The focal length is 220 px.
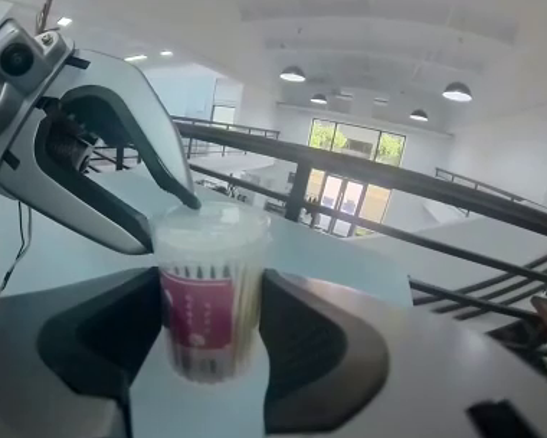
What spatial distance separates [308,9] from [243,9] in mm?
1436

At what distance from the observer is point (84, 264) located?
365mm

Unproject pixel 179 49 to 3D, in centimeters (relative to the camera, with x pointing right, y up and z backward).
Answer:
(-176.9, 337.7, -319.6)

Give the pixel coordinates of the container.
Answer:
(213, 309)

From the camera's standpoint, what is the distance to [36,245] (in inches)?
13.16

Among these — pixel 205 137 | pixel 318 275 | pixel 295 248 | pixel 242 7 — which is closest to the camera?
pixel 318 275

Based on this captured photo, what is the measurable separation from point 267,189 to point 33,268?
35.51 inches

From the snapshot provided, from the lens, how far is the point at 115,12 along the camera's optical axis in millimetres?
1801

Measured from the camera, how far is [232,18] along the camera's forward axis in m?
3.397

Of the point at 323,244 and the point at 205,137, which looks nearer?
the point at 323,244

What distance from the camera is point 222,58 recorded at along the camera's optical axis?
13.420 feet

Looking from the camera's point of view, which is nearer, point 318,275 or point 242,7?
point 318,275

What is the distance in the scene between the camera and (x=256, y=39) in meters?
4.353

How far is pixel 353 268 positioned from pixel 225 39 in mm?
5289

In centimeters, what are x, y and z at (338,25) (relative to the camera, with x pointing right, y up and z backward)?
(165.0, 384.6, -347.0)

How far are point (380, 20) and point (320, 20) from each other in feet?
4.065

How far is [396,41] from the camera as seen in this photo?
3568 millimetres

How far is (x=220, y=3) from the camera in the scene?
293.6 cm
